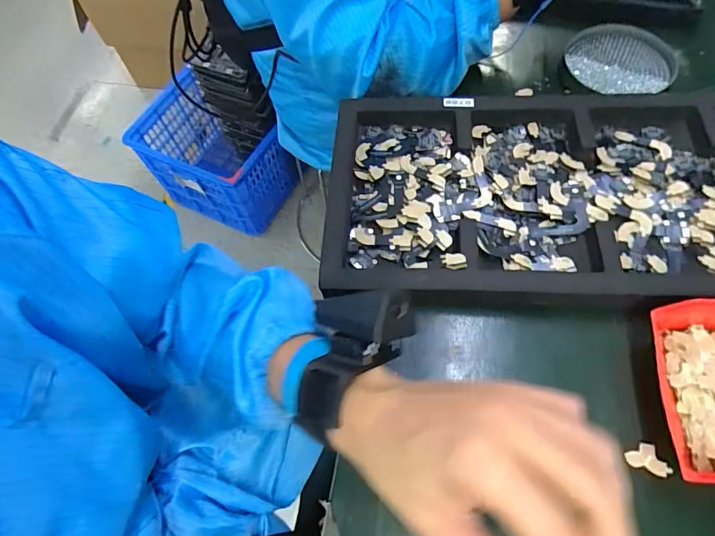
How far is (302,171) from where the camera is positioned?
4.377 ft

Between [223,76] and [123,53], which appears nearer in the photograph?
[223,76]

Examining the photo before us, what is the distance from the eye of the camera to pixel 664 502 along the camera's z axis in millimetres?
316

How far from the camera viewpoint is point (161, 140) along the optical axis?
3.970 feet

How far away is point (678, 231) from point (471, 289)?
0.199 meters

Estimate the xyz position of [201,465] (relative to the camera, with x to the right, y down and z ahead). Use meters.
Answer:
(-0.152, 0.192, 0.427)

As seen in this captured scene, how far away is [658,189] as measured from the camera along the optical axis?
40.5 centimetres

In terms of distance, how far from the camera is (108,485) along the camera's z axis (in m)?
0.268

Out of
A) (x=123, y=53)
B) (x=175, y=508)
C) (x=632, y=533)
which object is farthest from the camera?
(x=123, y=53)

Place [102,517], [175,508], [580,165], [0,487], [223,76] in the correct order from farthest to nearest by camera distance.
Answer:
[223,76] > [580,165] > [175,508] > [102,517] > [0,487]

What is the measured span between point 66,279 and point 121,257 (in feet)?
0.152

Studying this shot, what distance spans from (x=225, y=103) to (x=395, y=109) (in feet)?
2.617

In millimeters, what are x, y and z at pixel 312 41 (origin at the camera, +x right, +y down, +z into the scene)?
(-47, -237, 458)

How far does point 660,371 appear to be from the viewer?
1.082 feet

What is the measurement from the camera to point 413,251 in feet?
1.309

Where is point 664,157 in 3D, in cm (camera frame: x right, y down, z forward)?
(29.4, -10.6, 41.9)

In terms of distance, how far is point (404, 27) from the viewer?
446 millimetres

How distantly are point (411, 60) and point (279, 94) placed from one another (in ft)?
1.079

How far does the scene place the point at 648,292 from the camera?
350 millimetres

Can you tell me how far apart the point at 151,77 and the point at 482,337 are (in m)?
1.496

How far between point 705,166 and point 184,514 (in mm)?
569

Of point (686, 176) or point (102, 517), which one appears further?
point (686, 176)

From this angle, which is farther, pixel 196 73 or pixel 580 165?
pixel 196 73
